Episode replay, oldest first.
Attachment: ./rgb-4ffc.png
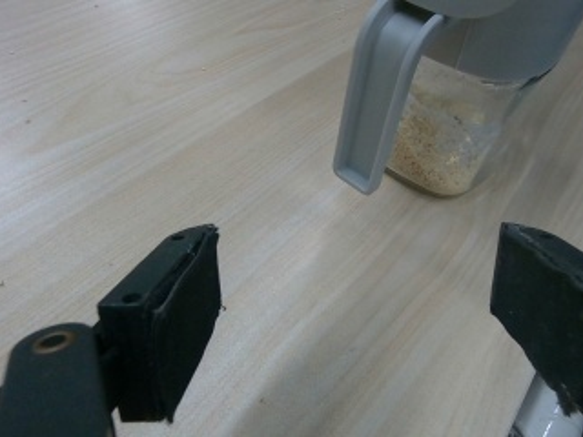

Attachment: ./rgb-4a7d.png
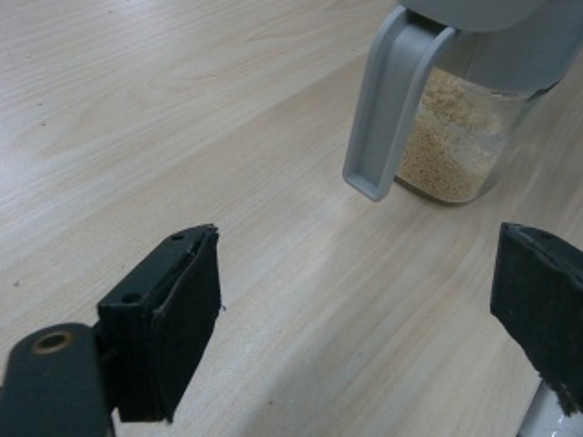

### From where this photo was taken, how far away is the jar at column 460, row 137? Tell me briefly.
Its depth is about 6.5 in.

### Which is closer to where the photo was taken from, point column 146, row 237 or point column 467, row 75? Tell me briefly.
That's point column 467, row 75.

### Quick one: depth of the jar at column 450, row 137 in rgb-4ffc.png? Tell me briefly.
Maybe 6.6 in.

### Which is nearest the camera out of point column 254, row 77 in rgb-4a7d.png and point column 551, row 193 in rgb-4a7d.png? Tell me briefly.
It looks like point column 551, row 193 in rgb-4a7d.png is nearer.

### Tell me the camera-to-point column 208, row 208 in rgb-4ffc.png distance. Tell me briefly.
Roughly 7.4 in from the viewpoint.

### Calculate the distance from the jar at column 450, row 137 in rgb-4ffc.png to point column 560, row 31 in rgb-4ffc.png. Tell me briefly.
Around 2.1 in, point to point.

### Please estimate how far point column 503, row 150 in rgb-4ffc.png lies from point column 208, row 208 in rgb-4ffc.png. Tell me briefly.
They're about 6.6 in apart.

